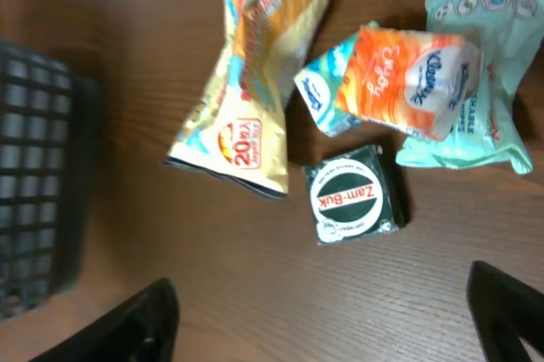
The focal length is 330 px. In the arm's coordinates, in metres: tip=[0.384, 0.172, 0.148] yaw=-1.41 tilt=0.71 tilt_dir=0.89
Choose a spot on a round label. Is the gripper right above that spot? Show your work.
Round label: pixel (347, 192)
Going straight down, the gripper lands at: (425, 245)
Error right in the picture ≈ -0.049 m
Error up in the picture ≈ 0.037 m
Picture right, in the arm's axes = (cos(yaw), sin(yaw)) = (cos(-1.41), sin(-1.41)) = (0.160, -0.987)
Picture up, in the arm's axes = (-sin(yaw), cos(yaw)) = (0.987, 0.160)
Move = error right × picture right + error up × picture up = -0.049 × (0.160, -0.987) + 0.037 × (0.987, 0.160) = (0.029, 0.054) m
Goal = tip + move = (0.384, 0.172) + (0.029, 0.054) = (0.413, 0.226) m
Length of the move = √(0.029² + 0.054²) = 0.061 m
Lined up (within 0.02 m)? 0.061 ≥ 0.02, so no
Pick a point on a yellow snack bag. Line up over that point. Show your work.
Yellow snack bag: pixel (230, 144)
Going straight down, the gripper lands at: (425, 245)
Error right in the picture ≈ -0.122 m
Error up in the picture ≈ 0.072 m
Picture right, in the arm's axes = (cos(yaw), sin(yaw)) = (cos(-1.41), sin(-1.41)) = (0.160, -0.987)
Picture up, in the arm's axes = (-sin(yaw), cos(yaw)) = (0.987, 0.160)
Move = error right × picture right + error up × picture up = -0.122 × (0.160, -0.987) + 0.072 × (0.987, 0.160) = (0.052, 0.132) m
Goal = tip + move = (0.384, 0.172) + (0.052, 0.132) = (0.436, 0.304) m
Length of the move = √(0.052² + 0.132²) = 0.142 m
Lined up to begin with (within 0.02 m)? 0.142 ≥ 0.02, so no
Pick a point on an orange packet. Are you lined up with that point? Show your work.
Orange packet: pixel (411, 76)
Going straight down, the gripper lands at: (425, 245)
Error right in the picture ≈ 0.008 m (measured in the arm's xy plane; from this camera angle, the point appears left of the landing spot)
Error up in the picture ≈ 0.098 m
Picture right, in the arm's axes = (cos(yaw), sin(yaw)) = (cos(-1.41), sin(-1.41)) = (0.160, -0.987)
Picture up, in the arm's axes = (-sin(yaw), cos(yaw)) = (0.987, 0.160)
Move = error right × picture right + error up × picture up = 0.008 × (0.160, -0.987) + 0.098 × (0.987, 0.160) = (0.098, 0.008) m
Goal = tip + move = (0.384, 0.172) + (0.098, 0.008) = (0.482, 0.180) m
Length of the move = √(0.098² + 0.008²) = 0.098 m
Lined up (within 0.02 m)? 0.098 ≥ 0.02, so no
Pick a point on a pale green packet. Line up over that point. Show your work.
Pale green packet: pixel (505, 24)
Going straight down, the gripper lands at: (425, 245)
Error right in the picture ≈ 0.054 m
Error up in the picture ≈ 0.127 m
Picture right, in the arm's axes = (cos(yaw), sin(yaw)) = (cos(-1.41), sin(-1.41)) = (0.160, -0.987)
Picture up, in the arm's axes = (-sin(yaw), cos(yaw)) = (0.987, 0.160)
Move = error right × picture right + error up × picture up = 0.054 × (0.160, -0.987) + 0.127 × (0.987, 0.160) = (0.134, -0.033) m
Goal = tip + move = (0.384, 0.172) + (0.134, -0.033) = (0.518, 0.139) m
Length of the move = √(0.134² + (-0.033)²) = 0.138 m
Lined up to begin with (within 0.02 m)? 0.138 ≥ 0.02, so no
